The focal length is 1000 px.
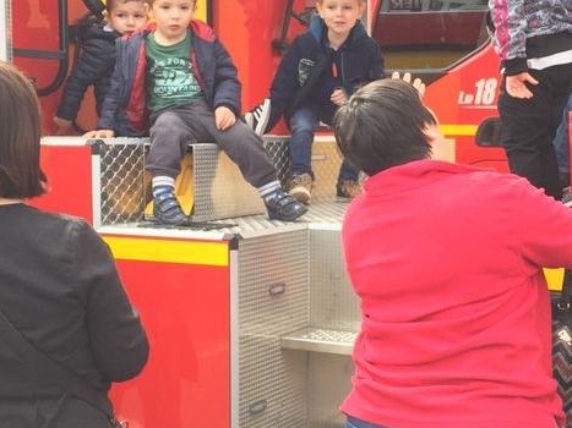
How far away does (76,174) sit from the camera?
11.8ft

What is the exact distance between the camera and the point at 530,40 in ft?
10.7

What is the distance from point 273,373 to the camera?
340 centimetres

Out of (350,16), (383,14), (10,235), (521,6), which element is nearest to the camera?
(10,235)

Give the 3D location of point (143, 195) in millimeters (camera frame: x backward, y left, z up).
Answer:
(-3798, 533, 71)

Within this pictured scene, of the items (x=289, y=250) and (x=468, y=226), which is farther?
(x=289, y=250)

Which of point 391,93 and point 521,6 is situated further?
point 521,6

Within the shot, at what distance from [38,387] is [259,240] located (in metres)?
1.36

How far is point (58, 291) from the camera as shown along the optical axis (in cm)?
205

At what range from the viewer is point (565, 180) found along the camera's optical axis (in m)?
3.41

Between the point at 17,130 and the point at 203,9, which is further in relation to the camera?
the point at 203,9

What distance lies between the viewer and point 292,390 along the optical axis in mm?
3477

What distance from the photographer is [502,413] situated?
2088mm

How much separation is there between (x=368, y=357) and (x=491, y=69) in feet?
11.1

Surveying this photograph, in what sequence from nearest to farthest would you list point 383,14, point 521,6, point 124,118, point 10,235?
point 10,235, point 521,6, point 124,118, point 383,14

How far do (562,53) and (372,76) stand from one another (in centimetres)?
183

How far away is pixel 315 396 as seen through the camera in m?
3.55

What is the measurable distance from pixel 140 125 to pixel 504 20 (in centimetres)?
157

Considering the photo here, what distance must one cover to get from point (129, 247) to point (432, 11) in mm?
2790

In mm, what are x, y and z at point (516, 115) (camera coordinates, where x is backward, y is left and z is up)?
(-3320, -769, 329)

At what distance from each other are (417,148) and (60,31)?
224cm

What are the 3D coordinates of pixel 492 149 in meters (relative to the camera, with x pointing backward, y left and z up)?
(-5.35, -1.11, 0.35)

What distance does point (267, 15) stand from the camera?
5.57 meters
